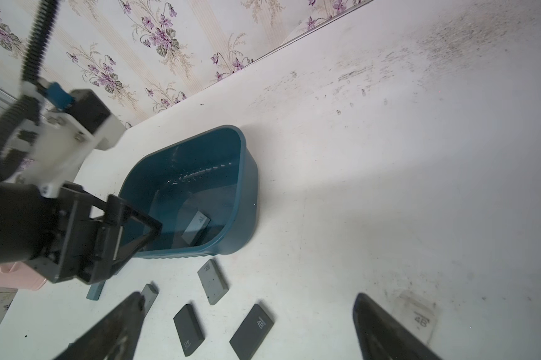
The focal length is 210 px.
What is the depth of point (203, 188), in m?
0.354
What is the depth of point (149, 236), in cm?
23.6
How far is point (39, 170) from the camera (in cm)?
17.1
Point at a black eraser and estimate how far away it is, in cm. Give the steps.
Location: (245, 341)
Endpoints: (239, 326), (262, 341)
Size in the image = √((262 - 239)² + (341 - 326)²) = 27 px
Physical size ≈ 2.6 cm
Distance from the camera = focal length × physical size / size in the image = 210 × 2.6 / 27 = 20.2 cm
